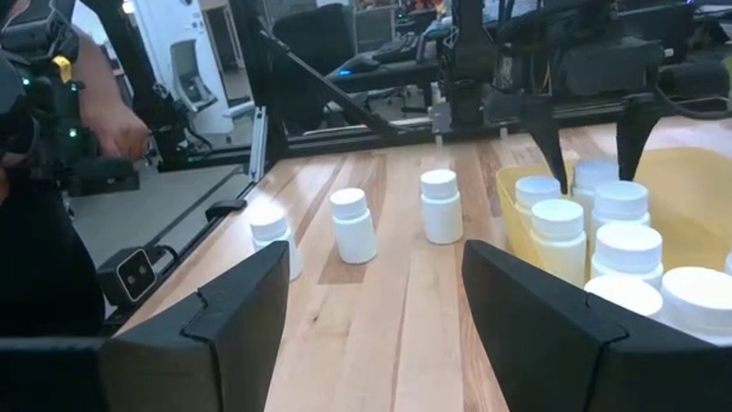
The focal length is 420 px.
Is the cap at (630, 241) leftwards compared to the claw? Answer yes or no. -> no
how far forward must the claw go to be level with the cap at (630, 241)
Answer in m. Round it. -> 0.14
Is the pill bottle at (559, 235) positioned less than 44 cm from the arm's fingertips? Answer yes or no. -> yes
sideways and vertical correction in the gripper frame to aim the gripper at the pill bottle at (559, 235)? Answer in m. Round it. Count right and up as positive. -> (0.16, -0.09)
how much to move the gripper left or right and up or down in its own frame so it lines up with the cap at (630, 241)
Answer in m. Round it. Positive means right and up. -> (0.18, -0.07)
